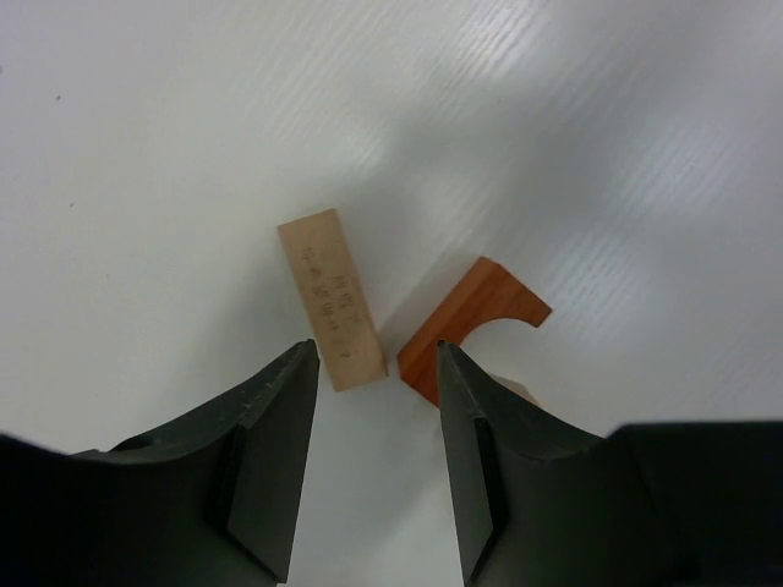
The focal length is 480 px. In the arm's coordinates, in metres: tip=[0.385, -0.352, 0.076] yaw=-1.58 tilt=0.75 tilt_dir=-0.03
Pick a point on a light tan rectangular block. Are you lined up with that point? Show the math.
Light tan rectangular block: at (313, 239)
Spot straight below the gripper: (377, 319)
Error right in the picture ≈ -0.025 m
Error up in the picture ≈ 0.036 m
Picture right, in the arm's axes = (cos(yaw), sin(yaw)) = (cos(-1.58), sin(-1.58)) = (-0.009, -1.000)
Picture up, in the arm's axes = (-sin(yaw), cos(yaw)) = (1.000, -0.009)
Move = error right * picture right + error up * picture up = -0.025 * (-0.009, -1.000) + 0.036 * (1.000, -0.009) = (0.036, 0.025) m
Target = tip + move = (0.385, -0.352) + (0.036, 0.025) = (0.421, -0.327) m
Distance to move = sqrt(0.036^2 + 0.025^2) = 0.044 m
Lined up (within 0.02 m)? 0.044 >= 0.02, so no
